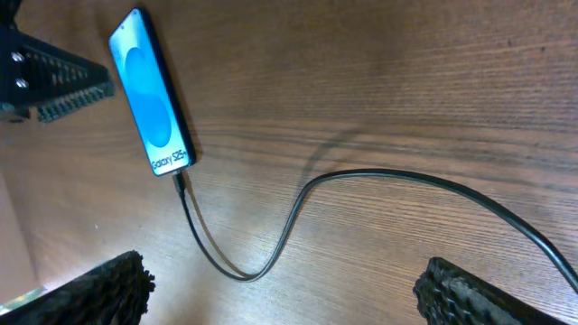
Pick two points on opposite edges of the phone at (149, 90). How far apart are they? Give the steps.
Physical size: about 15.8 cm
Endpoints: (124, 18), (176, 169)
Size in pixels = sqrt((176 - 124)^2 + (169 - 18)^2) = 160 px
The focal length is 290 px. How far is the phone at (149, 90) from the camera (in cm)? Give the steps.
Distance from the camera = focal length * physical size / size in pixels = 290 * 15.8 / 160 = 28.6 cm
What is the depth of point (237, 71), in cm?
23.7
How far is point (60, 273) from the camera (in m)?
0.649
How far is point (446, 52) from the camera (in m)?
0.155
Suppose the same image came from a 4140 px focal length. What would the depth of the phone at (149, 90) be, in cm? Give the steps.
Distance from the camera = focal length * physical size / size in pixels = 4140 * 15.8 / 160 = 408.8 cm
